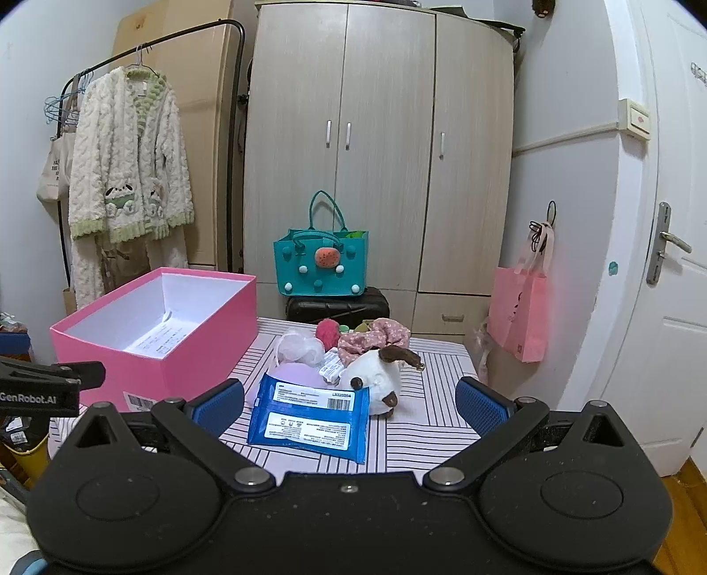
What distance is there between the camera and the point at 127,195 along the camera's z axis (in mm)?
891

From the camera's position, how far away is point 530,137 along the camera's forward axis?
1.015 m

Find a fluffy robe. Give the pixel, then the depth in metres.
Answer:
(128,168), 0.867 metres

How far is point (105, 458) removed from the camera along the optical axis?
0.167 ft

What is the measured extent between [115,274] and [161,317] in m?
1.128

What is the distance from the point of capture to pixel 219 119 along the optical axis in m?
1.161

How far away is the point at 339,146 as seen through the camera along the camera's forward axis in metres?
1.117

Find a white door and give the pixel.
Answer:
(668, 265)

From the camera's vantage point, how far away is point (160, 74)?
88.0 centimetres

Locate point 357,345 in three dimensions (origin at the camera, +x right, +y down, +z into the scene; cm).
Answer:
(1.4, 5.6, 48.9)

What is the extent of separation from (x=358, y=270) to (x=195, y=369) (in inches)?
31.50

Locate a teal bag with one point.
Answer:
(320, 260)

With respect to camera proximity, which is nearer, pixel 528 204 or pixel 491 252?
pixel 528 204

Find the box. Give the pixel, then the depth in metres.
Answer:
(150,340), 0.503 metres

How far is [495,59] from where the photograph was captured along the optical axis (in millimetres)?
961

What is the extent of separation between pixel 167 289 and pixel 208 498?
0.608 metres

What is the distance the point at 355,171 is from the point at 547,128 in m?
0.734

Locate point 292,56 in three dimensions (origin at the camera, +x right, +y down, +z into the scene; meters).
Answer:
(-0.212, -0.950, 0.973)

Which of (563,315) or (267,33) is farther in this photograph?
(267,33)

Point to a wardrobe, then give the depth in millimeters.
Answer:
(379, 155), 1132 millimeters

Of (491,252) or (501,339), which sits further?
(491,252)

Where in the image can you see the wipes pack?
[309,415]

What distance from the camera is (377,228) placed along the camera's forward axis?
1.234 m
